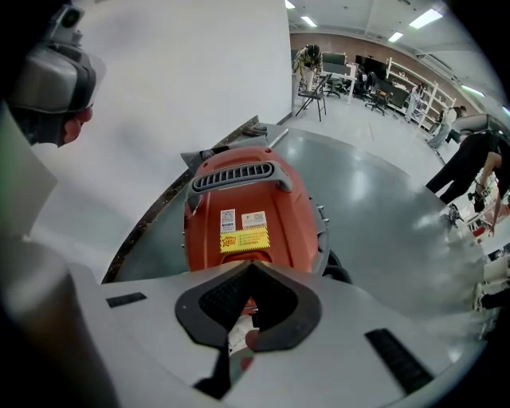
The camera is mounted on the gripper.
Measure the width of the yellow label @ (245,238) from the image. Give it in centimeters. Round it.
Around 3 cm across.

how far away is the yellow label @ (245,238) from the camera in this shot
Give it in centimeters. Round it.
Its depth is about 14 cm.

